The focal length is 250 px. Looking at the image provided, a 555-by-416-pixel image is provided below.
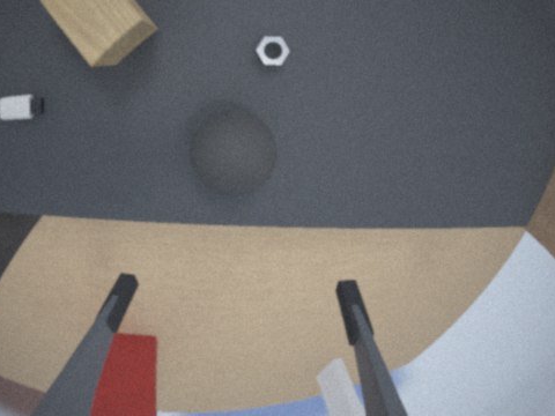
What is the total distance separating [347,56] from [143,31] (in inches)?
5.67

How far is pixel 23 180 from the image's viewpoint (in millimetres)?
136

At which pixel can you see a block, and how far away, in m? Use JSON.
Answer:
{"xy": [102, 27], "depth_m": 0.079}

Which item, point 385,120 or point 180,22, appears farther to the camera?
point 385,120

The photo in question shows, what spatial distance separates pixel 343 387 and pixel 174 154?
2.822 meters

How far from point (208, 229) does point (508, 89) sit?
1.039 meters

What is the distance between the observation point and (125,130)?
150mm

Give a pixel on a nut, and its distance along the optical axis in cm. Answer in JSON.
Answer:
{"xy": [280, 47], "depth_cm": 14.3}

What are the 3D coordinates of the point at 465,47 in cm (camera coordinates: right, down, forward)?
(20.4, -16.9, 17.2)

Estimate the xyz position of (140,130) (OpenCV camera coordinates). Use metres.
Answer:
(-0.098, -0.057, 0.154)

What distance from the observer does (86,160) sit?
0.494ft

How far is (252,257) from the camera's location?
115.9 cm

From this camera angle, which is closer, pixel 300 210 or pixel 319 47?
pixel 319 47

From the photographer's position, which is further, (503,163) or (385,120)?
(503,163)

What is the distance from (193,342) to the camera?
1500 millimetres

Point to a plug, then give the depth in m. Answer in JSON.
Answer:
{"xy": [20, 106], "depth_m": 0.101}

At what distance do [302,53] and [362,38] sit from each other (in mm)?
54

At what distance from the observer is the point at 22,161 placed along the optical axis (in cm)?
12.8

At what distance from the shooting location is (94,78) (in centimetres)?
12.2

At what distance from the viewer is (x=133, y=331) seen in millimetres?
1298
